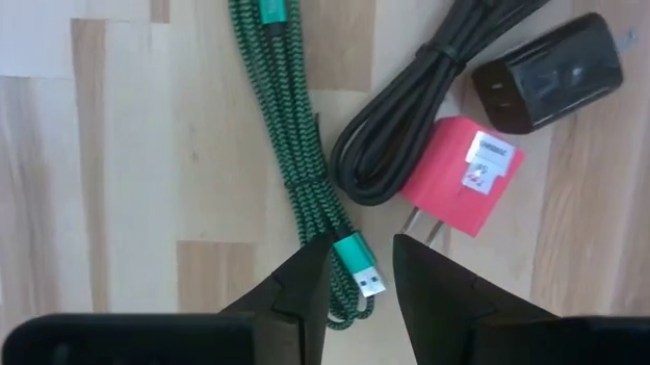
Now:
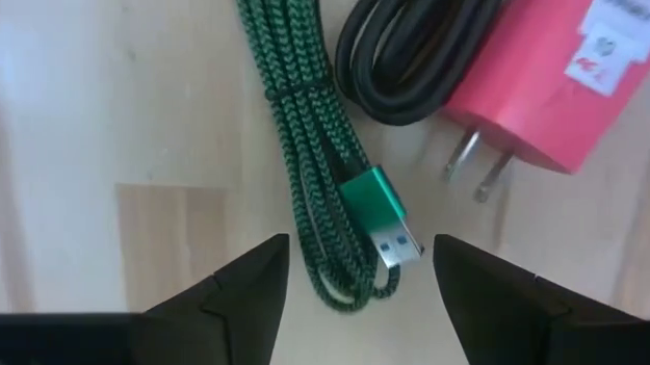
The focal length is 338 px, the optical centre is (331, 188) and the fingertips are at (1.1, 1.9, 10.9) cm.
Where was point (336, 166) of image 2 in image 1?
[331, 231]
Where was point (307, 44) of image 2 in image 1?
[312, 154]
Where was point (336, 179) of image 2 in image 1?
[331, 239]
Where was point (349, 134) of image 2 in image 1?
[340, 209]
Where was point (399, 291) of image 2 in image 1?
[374, 314]
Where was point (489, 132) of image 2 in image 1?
[426, 210]
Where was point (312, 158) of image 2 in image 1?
[315, 225]
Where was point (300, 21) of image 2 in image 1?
[307, 141]
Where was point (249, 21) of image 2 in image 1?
[275, 140]
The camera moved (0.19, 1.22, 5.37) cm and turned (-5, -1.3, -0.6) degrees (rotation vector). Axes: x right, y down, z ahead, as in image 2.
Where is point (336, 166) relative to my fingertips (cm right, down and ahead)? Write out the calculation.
Match in image 1: (331, 231)
Lens distortion: small
With the camera's turn undone = (331, 231) rotated by (5, 1.3, 0.6) degrees = (338, 201)
Parallax in y = 201 - 166 = 35 px
Pixels from centre = 201 - 188 = 13 px
Depth = (focal length × move down - pixels from centre × move ahead) / parallax = (338 × 1.22 - 13 × 5.37) / 35 = (412.36 - 69.81) / 35 = 342.55 / 35 = 9.8 cm
Right of the camera = (x - centre x) × depth / focal length = (336 - 331) × 9.8 / 338 = 0.1 cm
Down from the camera = (y - centre y) × depth / focal length = (166 - 188) × 9.8 / 338 = -0.6 cm
Offset = (right, down, depth) - fingertips = (0.1, -0.6, 9.8) - (1.1, 1.9, 10.9) = (-1.0, -2.5, -1.1) cm
Between the fingers? no
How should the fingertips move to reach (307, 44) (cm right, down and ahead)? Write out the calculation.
Match in image 1: (312, 154)
Lens distortion: small
With the camera's turn undone = (312, 154) rotated by (5, 1.3, 0.6) degrees = (320, 124)
Parallax in y = 124 - 44 = 80 px
Pixels from centre = 124 - 188 = -64 px
Depth = (focal length × move down - pixels from centre × move ahead) / parallax = (338 × 1.22 - (-64) × 5.37) / 80 = (412.36 - (-343.68)) / 80 = 756.04 / 80 = 9.5 cm
Right of the camera = (x - centre x) × depth / focal length = (307 - 331) × 9.5 / 338 = -0.7 cm
Down from the camera = (y - centre y) × depth / focal length = (44 - 188) × 9.5 / 338 = -4.0 cm
Offset = (right, down, depth) - fingertips = (-0.7, -4.0, 9.5) - (1.1, 1.9, 10.9) = (-1.8, -5.9, -1.4) cm
Between the fingers? no
